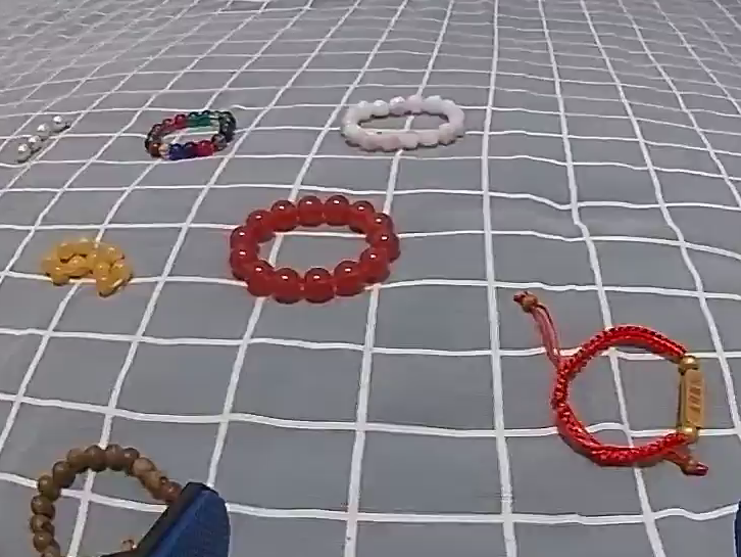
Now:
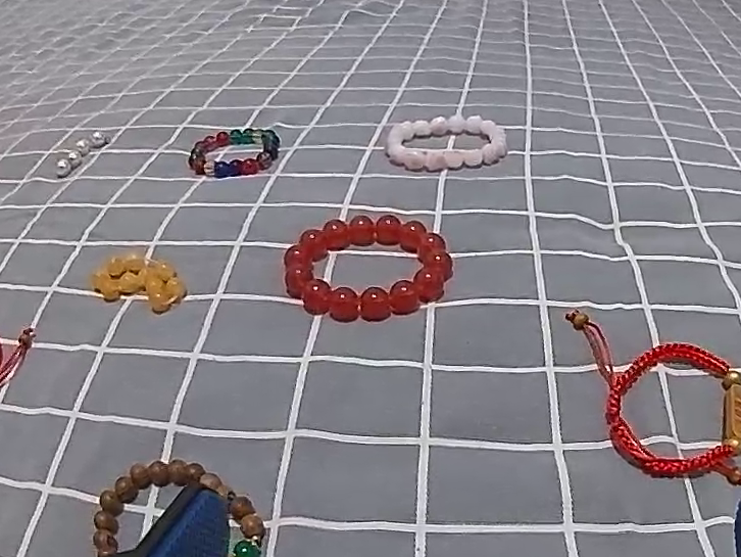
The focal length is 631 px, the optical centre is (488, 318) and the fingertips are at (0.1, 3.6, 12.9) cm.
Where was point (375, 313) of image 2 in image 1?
[318, 295]
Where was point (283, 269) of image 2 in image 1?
[228, 250]
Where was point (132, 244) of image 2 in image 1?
[83, 228]
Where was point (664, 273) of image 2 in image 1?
[622, 254]
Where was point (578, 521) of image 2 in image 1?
[518, 511]
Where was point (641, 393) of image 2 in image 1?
[590, 378]
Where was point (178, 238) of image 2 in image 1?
[128, 221]
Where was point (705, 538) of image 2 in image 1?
[654, 531]
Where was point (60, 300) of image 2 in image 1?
[11, 285]
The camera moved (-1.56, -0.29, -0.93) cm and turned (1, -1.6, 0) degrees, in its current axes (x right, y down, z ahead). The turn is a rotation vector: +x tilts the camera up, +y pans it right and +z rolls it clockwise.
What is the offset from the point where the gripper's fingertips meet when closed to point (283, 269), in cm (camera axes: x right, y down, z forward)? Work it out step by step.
Match in image 1: (228, 250)
Lens distortion: too large to triangulate
Depth ≈ 29.2 cm
Right of the camera ≈ -9.9 cm
Down from the camera ≈ -2.4 cm
From the fingertips = (right, down, depth) - fingertips = (-9.9, -2.4, 29.2) - (0.1, 3.6, 12.9) = (-10.0, -6.0, 16.3) cm
Would the fingertips close on that exact spot? no
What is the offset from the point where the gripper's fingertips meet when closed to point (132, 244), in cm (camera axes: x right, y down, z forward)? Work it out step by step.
Match in image 1: (83, 228)
Lens distortion: too large to triangulate
Depth ≈ 29.9 cm
Right of the camera ≈ -19.2 cm
Down from the camera ≈ -4.0 cm
From the fingertips = (right, down, depth) - fingertips = (-19.2, -4.0, 29.9) - (0.1, 3.6, 12.9) = (-19.3, -7.6, 17.0) cm
Would the fingertips close on that exact spot? no
